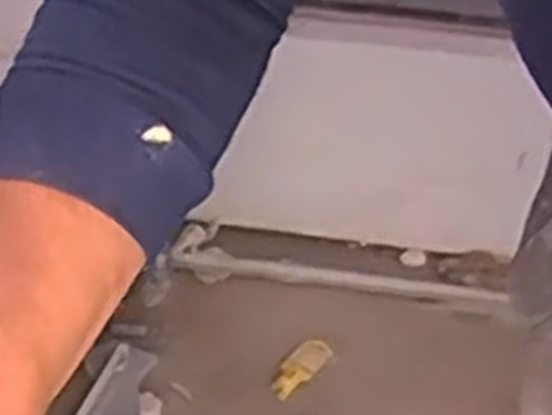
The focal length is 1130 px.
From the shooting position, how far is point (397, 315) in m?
1.768

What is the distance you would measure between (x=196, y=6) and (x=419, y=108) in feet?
4.536

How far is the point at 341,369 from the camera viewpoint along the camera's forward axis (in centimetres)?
167.5

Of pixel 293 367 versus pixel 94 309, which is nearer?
pixel 94 309

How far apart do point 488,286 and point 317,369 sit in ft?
1.082

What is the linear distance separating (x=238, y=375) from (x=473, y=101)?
0.556 metres

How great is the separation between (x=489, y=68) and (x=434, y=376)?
1.559 feet

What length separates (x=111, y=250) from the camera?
1.228 ft

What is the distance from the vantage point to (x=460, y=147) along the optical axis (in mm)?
1792

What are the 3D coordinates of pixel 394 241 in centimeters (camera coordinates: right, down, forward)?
(19.8, 5.8, 190.4)

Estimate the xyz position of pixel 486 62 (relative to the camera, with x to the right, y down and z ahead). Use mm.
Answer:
(321, -220, 1732)

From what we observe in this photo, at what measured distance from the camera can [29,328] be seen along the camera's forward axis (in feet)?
1.138

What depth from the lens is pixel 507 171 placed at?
1827 mm

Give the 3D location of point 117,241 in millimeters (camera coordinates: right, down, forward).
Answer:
(-53, 11, 376)

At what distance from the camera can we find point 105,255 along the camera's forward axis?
0.372 m

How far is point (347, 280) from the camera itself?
5.996 ft

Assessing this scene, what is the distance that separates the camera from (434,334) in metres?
1.738

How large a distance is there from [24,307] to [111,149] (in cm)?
6.1

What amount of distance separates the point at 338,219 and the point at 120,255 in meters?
1.477
